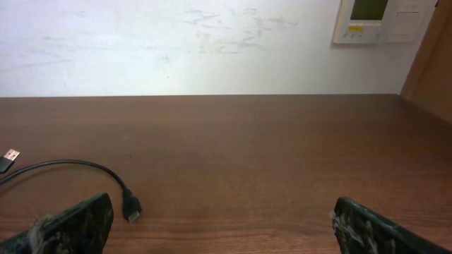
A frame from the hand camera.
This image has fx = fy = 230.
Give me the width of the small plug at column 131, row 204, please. About 23 mm.
